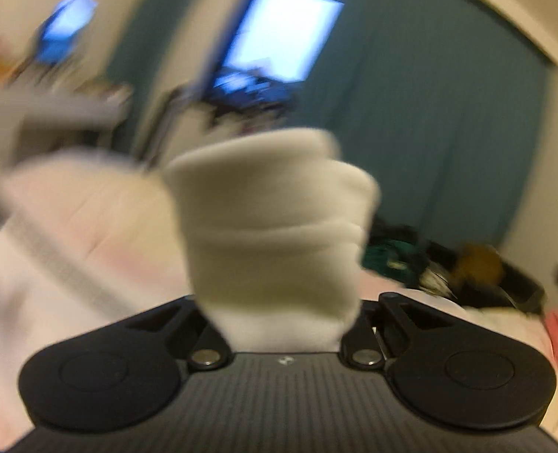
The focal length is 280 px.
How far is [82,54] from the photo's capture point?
1218mm

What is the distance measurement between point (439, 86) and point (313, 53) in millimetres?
839

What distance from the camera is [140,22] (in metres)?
1.404

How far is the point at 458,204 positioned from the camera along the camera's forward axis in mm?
1561

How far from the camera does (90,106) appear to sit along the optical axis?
3.883 feet

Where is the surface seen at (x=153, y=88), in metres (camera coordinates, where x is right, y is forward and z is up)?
(-0.887, 1.606, 0.952)

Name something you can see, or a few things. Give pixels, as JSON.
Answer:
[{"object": "white garment", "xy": [275, 220]}]

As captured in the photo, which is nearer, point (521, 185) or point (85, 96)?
point (85, 96)

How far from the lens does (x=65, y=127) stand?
140.4 centimetres

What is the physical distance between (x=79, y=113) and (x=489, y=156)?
2.599m

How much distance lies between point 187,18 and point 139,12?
437mm

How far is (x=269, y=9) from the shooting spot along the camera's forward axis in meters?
1.545

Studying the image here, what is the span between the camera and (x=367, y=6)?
126.9 centimetres

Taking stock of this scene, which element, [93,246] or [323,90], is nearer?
[93,246]

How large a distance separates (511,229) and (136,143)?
288.6cm

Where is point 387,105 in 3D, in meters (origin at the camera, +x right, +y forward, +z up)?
(0.656, 1.467, 0.736)

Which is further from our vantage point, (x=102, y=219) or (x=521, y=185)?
(x=521, y=185)

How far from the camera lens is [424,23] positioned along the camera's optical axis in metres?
1.257
